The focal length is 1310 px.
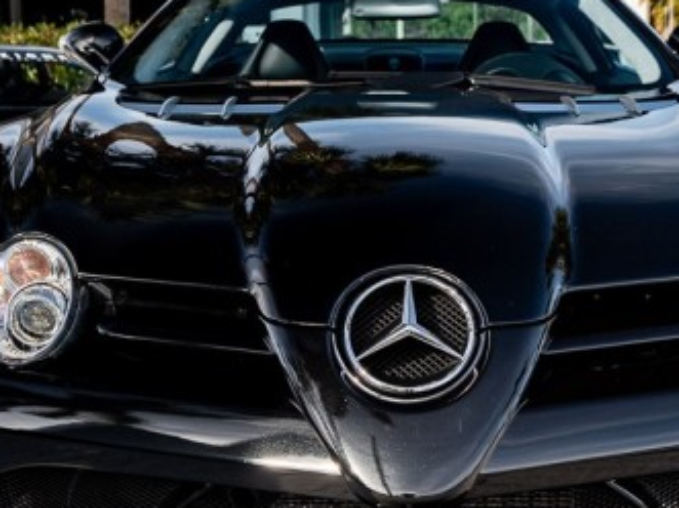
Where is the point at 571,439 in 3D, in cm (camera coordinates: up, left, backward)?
(-28, -35, -194)

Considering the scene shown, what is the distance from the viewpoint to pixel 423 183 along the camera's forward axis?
2.29m

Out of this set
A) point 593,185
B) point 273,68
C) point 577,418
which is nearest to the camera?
point 577,418

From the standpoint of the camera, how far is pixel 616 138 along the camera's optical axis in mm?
2628

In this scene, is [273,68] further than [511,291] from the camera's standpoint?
Yes

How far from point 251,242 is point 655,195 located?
72cm

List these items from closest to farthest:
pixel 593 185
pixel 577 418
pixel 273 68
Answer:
pixel 577 418 < pixel 593 185 < pixel 273 68

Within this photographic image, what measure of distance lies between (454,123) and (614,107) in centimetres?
52

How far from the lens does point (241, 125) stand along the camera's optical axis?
2.74 metres

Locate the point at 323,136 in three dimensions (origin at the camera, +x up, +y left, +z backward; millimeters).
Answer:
(228, 31, -2562)

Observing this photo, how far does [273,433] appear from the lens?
1958 mm

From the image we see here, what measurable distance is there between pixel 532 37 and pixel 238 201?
1.75m

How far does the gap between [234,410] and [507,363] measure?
42 centimetres

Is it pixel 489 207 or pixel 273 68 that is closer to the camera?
pixel 489 207

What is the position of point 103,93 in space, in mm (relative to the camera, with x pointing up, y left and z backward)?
(399, 584, -3315)

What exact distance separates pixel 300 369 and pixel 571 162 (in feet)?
2.48

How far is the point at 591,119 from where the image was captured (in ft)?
9.20

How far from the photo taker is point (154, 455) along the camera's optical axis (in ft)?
6.59

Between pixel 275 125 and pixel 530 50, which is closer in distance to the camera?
pixel 275 125

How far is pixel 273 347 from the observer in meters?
2.04

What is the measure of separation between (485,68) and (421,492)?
1.93m

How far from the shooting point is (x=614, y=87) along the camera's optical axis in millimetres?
3349

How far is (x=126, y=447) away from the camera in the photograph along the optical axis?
6.65ft
